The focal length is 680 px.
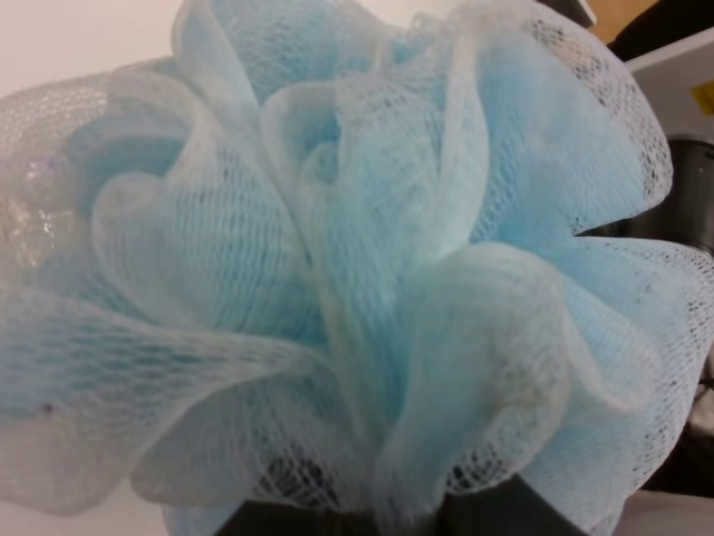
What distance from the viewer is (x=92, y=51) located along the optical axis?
39.6 cm

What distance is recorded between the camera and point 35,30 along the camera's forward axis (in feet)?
1.240

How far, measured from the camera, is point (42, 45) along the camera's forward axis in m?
0.380

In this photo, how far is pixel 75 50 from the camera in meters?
0.391

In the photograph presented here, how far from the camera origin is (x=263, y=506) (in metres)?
0.078

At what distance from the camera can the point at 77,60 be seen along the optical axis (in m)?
0.388

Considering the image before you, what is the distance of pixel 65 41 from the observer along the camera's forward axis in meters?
0.388

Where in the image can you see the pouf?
(336,257)

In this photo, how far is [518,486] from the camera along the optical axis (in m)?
0.082
